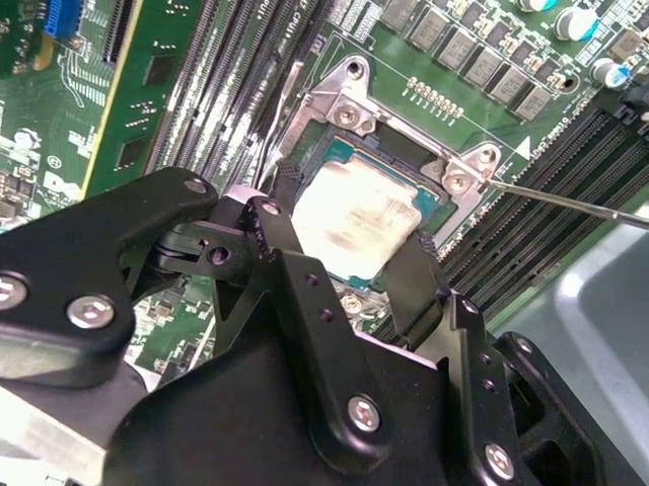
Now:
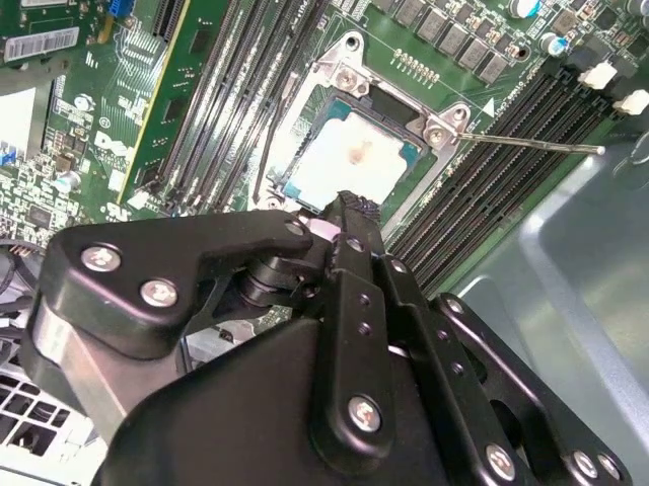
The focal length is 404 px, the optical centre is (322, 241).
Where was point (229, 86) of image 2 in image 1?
[202, 121]
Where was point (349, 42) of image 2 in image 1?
[351, 68]
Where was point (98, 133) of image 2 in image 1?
[48, 173]
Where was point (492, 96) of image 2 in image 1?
[528, 135]
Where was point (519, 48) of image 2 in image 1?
[565, 77]
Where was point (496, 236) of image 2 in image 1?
[526, 295]
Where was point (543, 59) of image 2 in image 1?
[594, 90]
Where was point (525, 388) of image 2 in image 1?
on the gripper
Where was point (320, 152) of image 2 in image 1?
[315, 201]
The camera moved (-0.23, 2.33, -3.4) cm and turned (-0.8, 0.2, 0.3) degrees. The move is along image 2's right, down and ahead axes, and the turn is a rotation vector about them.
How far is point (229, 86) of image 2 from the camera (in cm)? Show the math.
Match in image 1: (202, 121)
Lens distortion: small
Corrected for the turn = (202, 121) rotated by (0.8, -0.2, -0.3) degrees = (199, 115)
Parallax in x = 199 - 229 = -30 px
Pixels from centre = 199 - 322 = -123 px
Depth = (focal length * move right - pixels from centre * move ahead) / parallax = (404 * (-0.23) - (-123) * (-3.4)) / (-30) = (-92.92 - 418.2) / (-30) = -511.12 / (-30) = 17.0 cm
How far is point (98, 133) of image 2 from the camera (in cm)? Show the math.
Match in image 1: (48, 173)
Lens distortion: small
Corrected for the turn = (48, 173) rotated by (0.8, -0.2, -0.3) degrees = (45, 168)
Parallax in x = 45 - 98 = -53 px
Pixels from centre = 45 - 322 = -277 px
Depth = (focal length * move right - pixels from centre * move ahead) / parallax = (404 * (-0.23) - (-277) * (-3.4)) / (-53) = (-92.92 - 941.8) / (-53) = -1034.72 / (-53) = 19.5 cm
